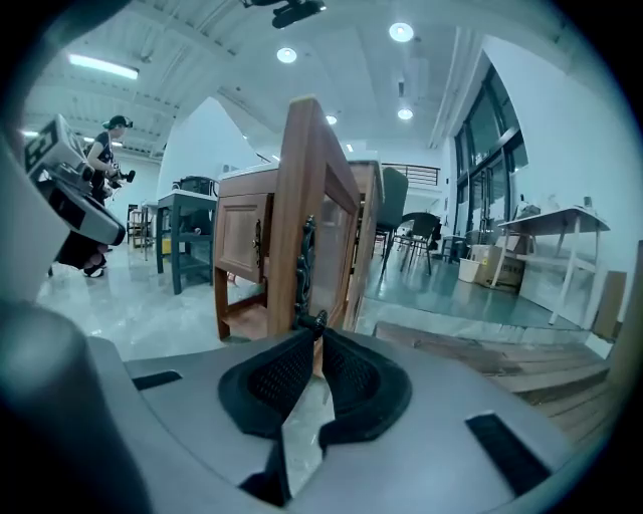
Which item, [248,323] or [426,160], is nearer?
[248,323]

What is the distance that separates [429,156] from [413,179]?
4.036ft

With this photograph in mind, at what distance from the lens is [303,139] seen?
0.095m

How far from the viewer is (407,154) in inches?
196.91

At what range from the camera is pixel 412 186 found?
204.30 inches

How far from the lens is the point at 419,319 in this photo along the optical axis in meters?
0.686

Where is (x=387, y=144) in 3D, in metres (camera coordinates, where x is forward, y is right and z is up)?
(5.244, 2.856, 4.669)

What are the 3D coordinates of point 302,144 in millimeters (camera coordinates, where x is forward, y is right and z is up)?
(95, -12, 80)

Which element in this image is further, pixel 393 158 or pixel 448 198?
pixel 393 158

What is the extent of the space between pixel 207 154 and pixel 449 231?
726.2cm

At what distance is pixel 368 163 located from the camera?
12.14 inches

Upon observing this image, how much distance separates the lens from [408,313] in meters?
0.704

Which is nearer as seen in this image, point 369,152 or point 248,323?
point 369,152

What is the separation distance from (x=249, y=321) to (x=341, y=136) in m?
7.398

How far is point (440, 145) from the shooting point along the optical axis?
4215 mm

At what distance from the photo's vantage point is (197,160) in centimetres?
257.6

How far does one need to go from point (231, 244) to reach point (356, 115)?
21.541ft
